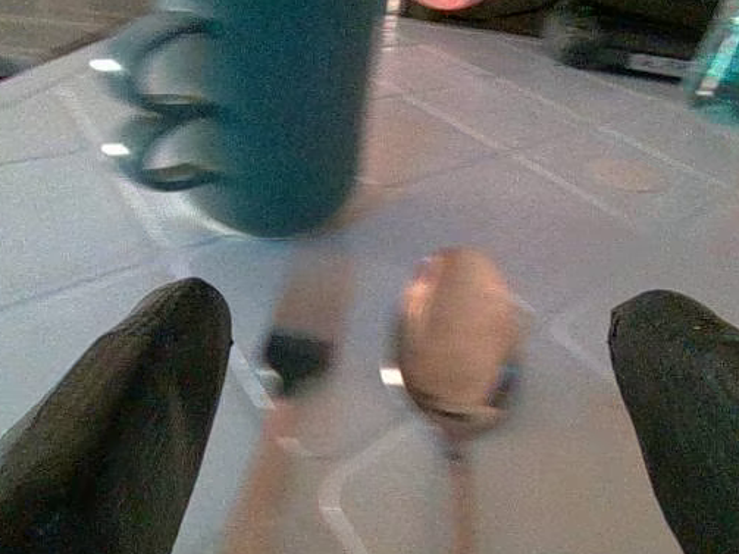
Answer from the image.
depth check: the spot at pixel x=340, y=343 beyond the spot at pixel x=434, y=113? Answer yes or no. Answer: No
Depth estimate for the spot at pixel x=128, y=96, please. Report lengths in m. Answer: 0.170
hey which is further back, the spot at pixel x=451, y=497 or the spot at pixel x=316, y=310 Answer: spot at pixel x=316, y=310
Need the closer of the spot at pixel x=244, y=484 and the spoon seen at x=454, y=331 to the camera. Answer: spot at pixel x=244, y=484
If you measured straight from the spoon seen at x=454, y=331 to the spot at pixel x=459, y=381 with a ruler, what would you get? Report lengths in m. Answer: 0.016
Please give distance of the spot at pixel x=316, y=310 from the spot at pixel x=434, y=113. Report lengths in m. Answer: 0.227
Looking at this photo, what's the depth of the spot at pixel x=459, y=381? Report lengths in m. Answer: 0.165
